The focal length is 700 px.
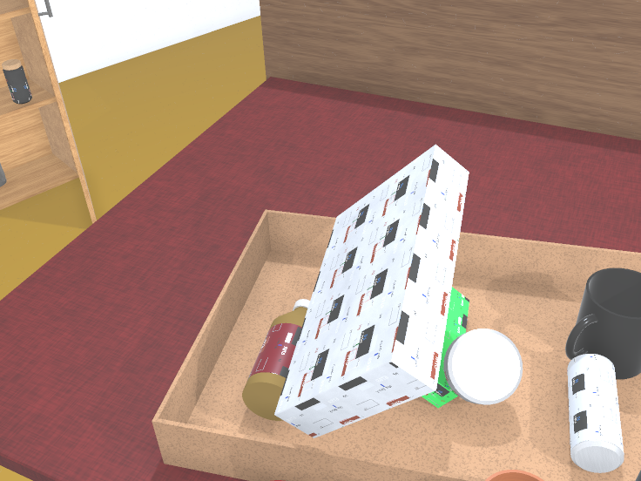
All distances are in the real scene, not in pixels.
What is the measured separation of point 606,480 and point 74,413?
0.616 meters

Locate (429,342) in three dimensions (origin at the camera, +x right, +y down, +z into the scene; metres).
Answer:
(0.101, 0.095, 0.650)

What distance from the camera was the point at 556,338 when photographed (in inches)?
36.12

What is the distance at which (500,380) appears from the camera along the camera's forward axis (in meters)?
0.785

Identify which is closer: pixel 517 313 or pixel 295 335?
pixel 295 335

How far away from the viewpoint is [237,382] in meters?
0.877

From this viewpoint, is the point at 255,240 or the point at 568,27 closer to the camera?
the point at 255,240

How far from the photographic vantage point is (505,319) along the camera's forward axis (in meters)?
0.949

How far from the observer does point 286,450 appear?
2.352 feet

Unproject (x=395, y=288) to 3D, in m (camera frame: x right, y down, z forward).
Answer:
(0.073, 0.047, 0.679)

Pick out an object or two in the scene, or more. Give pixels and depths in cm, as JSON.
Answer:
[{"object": "can", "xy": [594, 414], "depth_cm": 75.4}, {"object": "mug", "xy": [613, 328], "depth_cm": 81.5}, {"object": "box", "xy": [379, 301], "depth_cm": 69.2}]

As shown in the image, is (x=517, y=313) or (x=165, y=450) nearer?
(x=165, y=450)

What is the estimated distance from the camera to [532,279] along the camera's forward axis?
100.1 centimetres

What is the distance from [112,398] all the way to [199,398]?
0.110m

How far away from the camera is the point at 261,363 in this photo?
2.679ft

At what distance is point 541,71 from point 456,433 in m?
0.798

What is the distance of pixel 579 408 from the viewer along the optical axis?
0.771m

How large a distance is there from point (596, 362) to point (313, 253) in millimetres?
439
